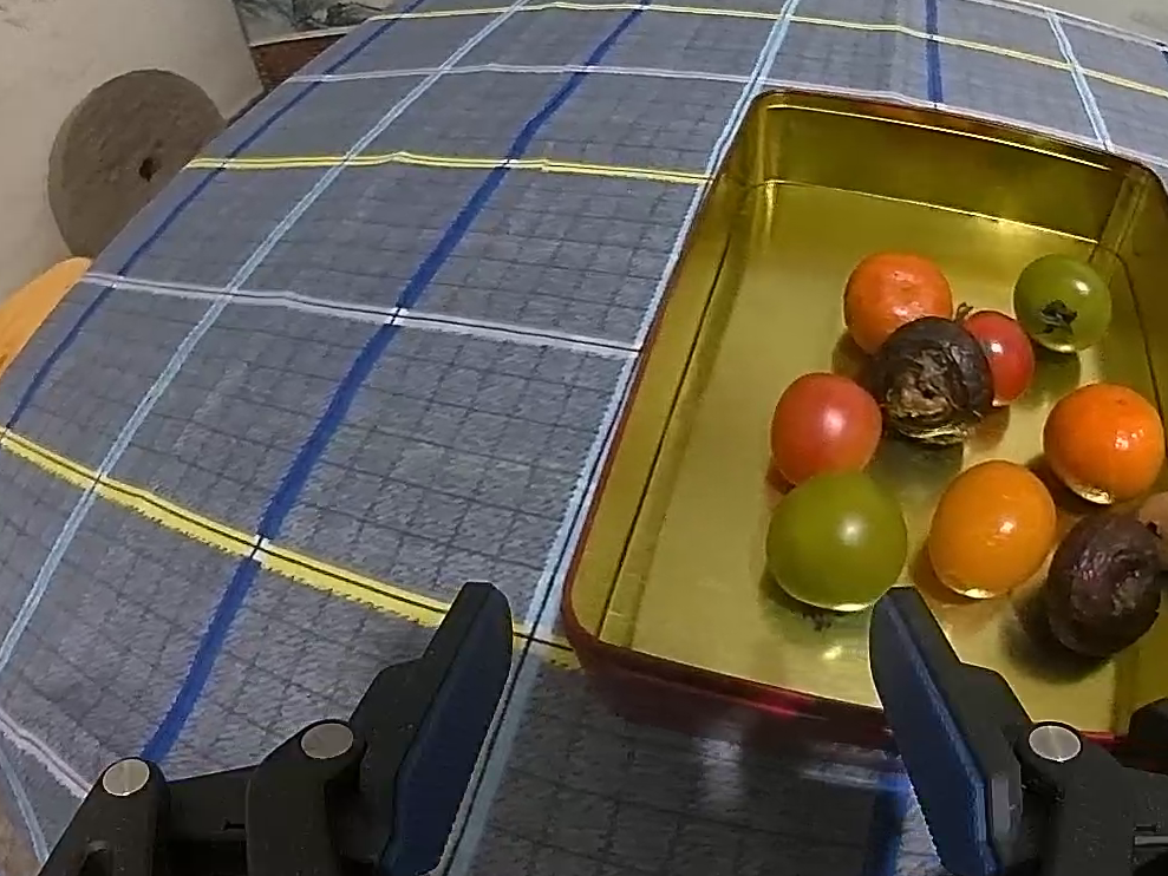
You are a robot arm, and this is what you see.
1. If the glossy gold metal tin at (673, 601) were picked up and set down at the orange at (994, 522), which way would it have moved across the image: left or right?
Right.
2. For the dark fruit at (930, 378), the stationary target, which direction must the glossy gold metal tin at (673, 601) be moved horizontally in the image?
Right.
3. Hey, the place where the dark fruit at (930, 378) is: how would the green tomato at (837, 533) have to move to get there, in the camera's left/right, up/down and forward/back?
Right by 3.4 centimeters, then up by 3.9 centimeters, then forward by 2.9 centimeters.
4. In this photo, which way must the orange at (994, 522) travel vertically to reach the dark fruit at (930, 378): up or down?
Up.
5. Compared with 7 centimeters, is the green tomato at (837, 533) wider? True or false?
False.
